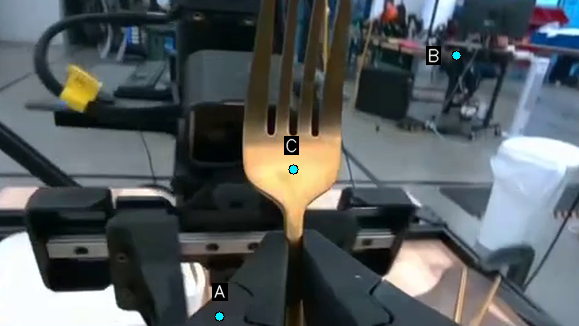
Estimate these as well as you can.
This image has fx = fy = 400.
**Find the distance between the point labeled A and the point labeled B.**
4846 millimetres

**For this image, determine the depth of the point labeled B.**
4407 millimetres

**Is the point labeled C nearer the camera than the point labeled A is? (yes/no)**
no

